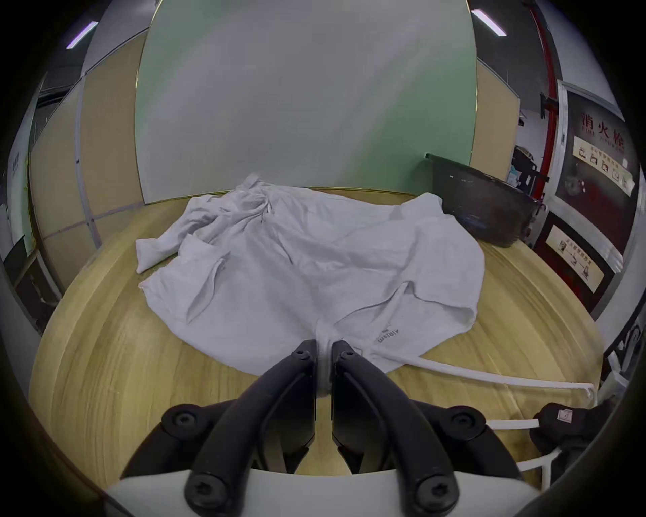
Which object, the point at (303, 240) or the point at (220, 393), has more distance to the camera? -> the point at (303, 240)
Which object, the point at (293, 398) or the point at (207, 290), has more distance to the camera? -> the point at (207, 290)
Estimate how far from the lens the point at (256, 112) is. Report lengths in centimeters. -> 38.2 centimeters
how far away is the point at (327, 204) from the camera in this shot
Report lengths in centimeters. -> 40.7 centimeters
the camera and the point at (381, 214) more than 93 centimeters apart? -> nope
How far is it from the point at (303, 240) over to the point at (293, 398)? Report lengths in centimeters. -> 19.7 centimeters
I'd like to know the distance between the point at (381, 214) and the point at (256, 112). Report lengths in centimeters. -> 40.9 centimeters
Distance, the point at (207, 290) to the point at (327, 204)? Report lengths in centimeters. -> 30.7 centimeters
